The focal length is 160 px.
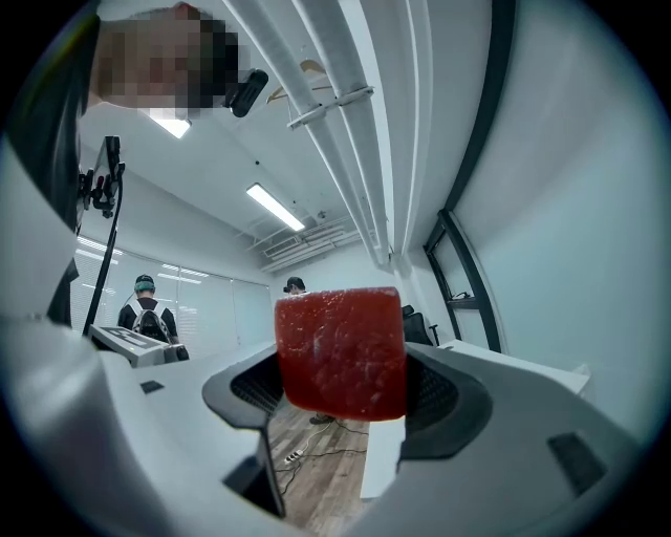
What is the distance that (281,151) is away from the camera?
1.819 m

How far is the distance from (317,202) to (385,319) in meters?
3.171

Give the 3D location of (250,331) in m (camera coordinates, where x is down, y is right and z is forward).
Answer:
(1.320, -1.864, 2.930)

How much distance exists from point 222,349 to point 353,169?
12.209ft

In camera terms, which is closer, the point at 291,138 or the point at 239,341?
the point at 291,138

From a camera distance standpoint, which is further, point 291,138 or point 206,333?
point 206,333

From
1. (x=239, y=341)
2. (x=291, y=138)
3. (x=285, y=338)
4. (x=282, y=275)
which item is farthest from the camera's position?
(x=282, y=275)

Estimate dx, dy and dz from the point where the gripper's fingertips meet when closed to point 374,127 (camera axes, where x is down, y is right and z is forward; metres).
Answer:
(-0.813, 0.196, 0.571)

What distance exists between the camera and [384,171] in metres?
1.200

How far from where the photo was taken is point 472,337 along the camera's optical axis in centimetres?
142.5

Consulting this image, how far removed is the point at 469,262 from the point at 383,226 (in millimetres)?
952

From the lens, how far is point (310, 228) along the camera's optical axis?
3599 millimetres

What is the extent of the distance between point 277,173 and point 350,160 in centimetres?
113.0

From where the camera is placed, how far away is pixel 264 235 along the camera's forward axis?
3.513 m

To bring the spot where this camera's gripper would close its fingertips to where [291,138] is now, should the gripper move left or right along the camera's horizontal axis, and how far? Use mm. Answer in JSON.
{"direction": "left", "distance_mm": 609}

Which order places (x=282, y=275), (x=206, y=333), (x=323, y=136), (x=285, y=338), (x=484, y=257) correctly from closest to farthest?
(x=285, y=338), (x=323, y=136), (x=484, y=257), (x=206, y=333), (x=282, y=275)

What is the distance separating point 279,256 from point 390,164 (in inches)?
126.80

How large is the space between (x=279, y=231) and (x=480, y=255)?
3.121 metres

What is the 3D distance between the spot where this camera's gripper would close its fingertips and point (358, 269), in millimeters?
3414

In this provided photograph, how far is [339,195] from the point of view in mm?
2834

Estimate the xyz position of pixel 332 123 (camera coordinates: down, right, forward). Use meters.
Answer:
(-1.721, -0.079, 1.490)

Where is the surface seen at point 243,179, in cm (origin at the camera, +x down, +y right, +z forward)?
(-139.8, -150.6, 208.9)

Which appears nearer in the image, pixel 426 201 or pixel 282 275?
pixel 426 201

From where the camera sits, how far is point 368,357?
0.061 meters

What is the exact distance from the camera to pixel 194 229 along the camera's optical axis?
2.312 metres

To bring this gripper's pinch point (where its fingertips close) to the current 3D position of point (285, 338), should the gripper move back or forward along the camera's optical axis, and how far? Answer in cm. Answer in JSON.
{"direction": "back", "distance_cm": 4.0}

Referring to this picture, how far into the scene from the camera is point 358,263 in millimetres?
3521
